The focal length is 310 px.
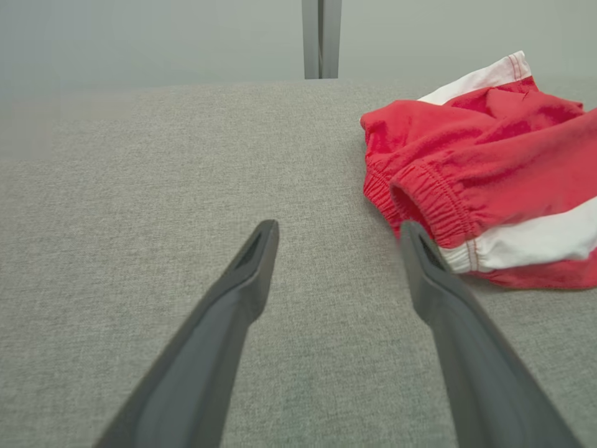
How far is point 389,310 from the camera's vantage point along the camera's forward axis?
0.156 meters

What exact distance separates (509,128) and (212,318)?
0.686ft

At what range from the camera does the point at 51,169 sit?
0.819ft

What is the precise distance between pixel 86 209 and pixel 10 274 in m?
0.055

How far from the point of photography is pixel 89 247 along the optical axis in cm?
19.1

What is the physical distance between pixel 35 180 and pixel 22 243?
0.069 meters

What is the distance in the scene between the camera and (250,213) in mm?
204

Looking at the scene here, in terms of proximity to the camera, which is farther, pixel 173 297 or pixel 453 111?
pixel 453 111

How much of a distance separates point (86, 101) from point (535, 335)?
1.508 feet

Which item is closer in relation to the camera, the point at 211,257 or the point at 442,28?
the point at 211,257

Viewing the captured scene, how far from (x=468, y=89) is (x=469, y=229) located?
234mm

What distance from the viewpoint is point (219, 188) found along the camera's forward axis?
8.70 inches

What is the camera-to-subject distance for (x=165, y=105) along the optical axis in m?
0.328

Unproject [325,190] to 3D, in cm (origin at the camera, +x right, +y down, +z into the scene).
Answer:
(2.0, -2.5, 21.5)

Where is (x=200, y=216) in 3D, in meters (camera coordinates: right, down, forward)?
(-0.063, -0.006, 0.204)

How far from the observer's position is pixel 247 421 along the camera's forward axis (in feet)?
0.430

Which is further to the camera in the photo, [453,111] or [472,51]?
[472,51]

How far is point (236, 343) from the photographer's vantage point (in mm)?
74

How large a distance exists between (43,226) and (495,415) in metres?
0.255

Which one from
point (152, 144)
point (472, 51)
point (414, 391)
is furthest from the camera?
point (472, 51)

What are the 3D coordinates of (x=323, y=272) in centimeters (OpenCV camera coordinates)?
(1.5, 2.7, 17.2)

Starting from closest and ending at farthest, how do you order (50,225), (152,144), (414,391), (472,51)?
(414,391)
(50,225)
(152,144)
(472,51)

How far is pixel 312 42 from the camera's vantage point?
61.8cm
